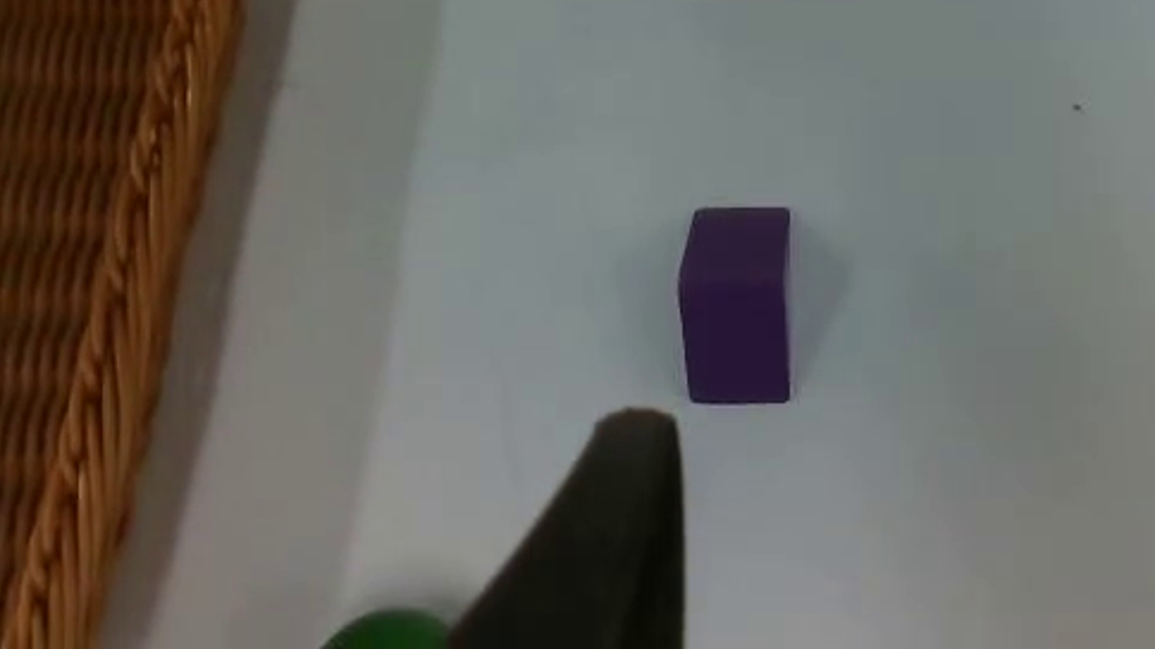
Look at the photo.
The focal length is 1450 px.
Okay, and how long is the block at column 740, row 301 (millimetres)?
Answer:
It comes to about 58 millimetres.
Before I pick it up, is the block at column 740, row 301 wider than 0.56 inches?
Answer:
yes
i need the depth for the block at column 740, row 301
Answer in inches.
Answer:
15.2 inches from the camera.
